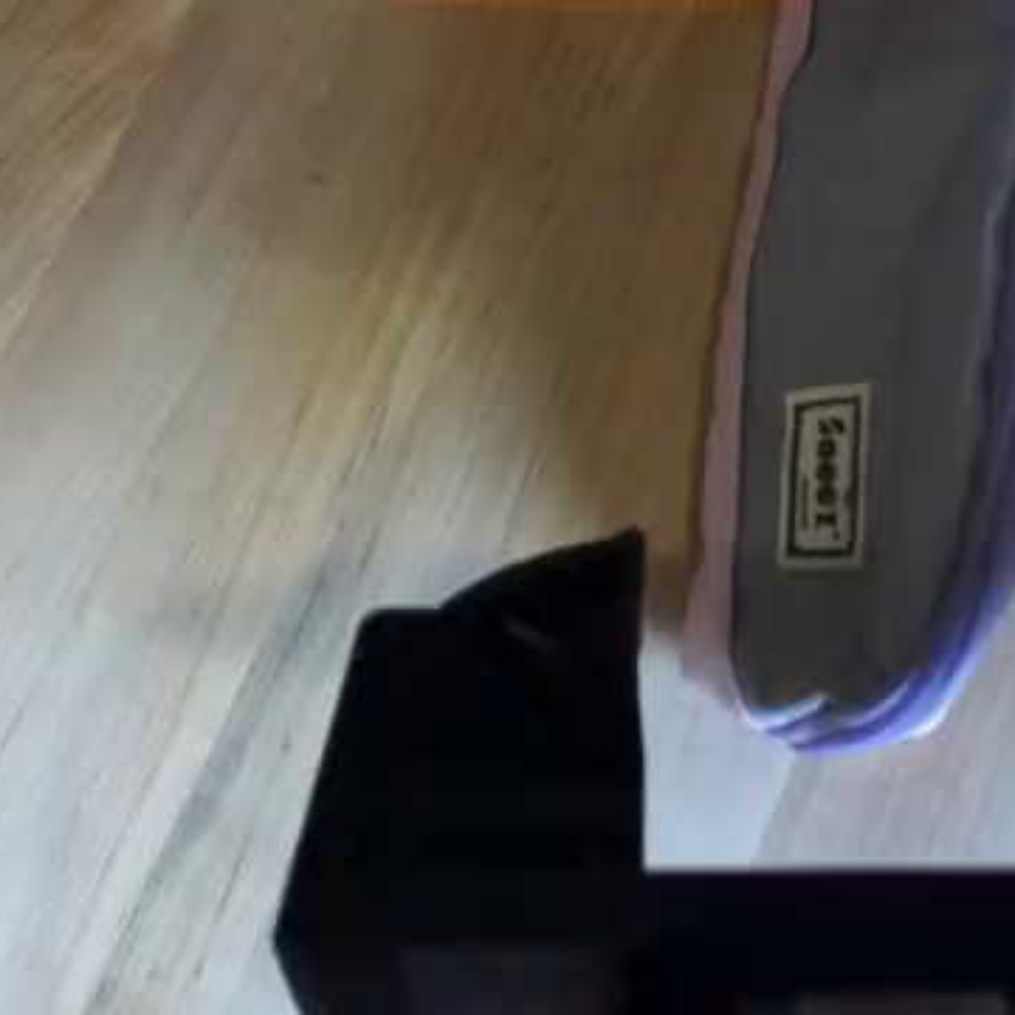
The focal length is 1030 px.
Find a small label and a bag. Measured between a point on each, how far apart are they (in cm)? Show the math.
Small label: at (824, 410), depth ≈ 22.1 cm
Bag: at (945, 308), depth ≈ 19.1 cm
Offset in the image plane ≈ 2.3 cm
Depth offset = 22.1 − 19.1 = 3.0 cm
Straight-line distance = √(offset in the image plane² + depth offset²) = √(2.3² + 3.0²) = 3.8 cm
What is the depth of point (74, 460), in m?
0.262
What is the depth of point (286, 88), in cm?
27.7
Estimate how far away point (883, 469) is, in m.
0.203
